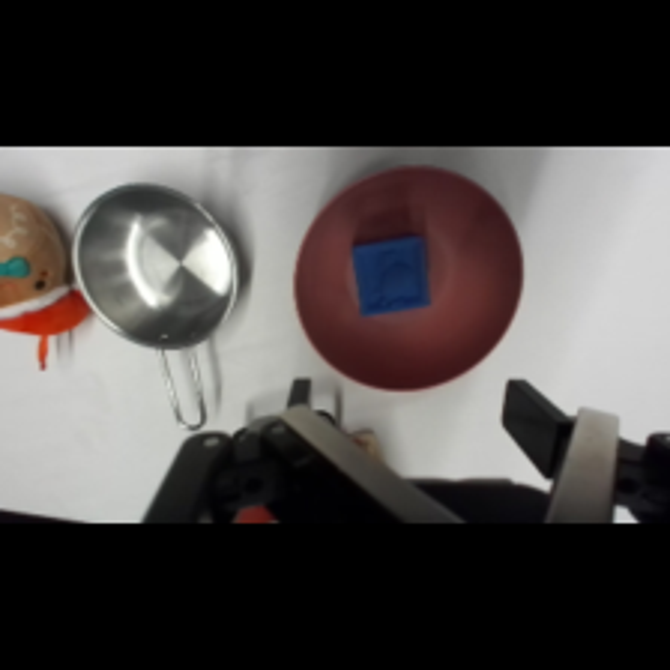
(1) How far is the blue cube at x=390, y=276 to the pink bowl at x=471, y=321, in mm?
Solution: ~83 mm.
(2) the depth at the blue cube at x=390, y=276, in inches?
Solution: ~11.7 in.
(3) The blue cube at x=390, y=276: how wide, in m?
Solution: ~0.056 m.
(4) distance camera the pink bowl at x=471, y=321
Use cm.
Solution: ~31.4 cm.
